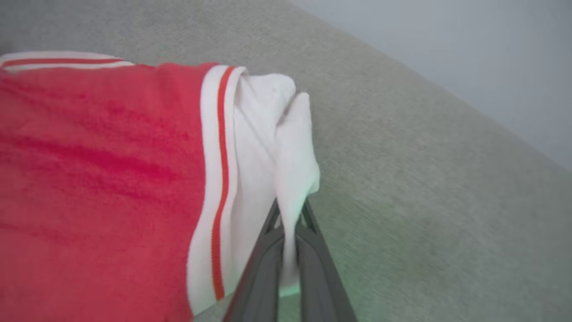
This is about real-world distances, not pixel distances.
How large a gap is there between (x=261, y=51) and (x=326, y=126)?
0.312 feet

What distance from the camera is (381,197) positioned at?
6.45 inches

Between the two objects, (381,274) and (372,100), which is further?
(372,100)

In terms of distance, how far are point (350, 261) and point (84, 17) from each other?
1.038 feet

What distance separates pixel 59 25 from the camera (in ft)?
0.63

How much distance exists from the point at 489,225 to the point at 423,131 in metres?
0.09

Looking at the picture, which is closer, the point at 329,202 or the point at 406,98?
the point at 329,202

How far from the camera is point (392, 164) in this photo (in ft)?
0.57

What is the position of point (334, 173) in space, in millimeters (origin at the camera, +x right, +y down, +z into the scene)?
(37, 10, 166)

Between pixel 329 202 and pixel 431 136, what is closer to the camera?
pixel 329 202

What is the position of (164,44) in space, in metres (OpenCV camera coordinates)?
(-0.108, -0.103, 0.193)

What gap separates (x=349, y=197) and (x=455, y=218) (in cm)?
8.6

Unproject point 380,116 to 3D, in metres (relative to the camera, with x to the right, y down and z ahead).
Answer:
(0.083, -0.038, 0.191)

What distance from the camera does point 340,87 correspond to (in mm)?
198

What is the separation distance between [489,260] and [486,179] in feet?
0.22

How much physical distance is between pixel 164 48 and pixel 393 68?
0.22 m

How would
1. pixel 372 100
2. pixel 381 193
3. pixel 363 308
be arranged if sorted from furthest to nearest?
1. pixel 372 100
2. pixel 381 193
3. pixel 363 308

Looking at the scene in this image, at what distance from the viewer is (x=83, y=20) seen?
196 mm

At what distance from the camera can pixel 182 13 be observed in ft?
0.69

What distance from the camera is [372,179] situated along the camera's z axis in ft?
0.55

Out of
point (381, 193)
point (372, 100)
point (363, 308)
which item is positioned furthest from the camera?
point (372, 100)

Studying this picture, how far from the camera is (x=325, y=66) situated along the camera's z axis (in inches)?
8.11

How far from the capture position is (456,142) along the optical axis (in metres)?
0.19
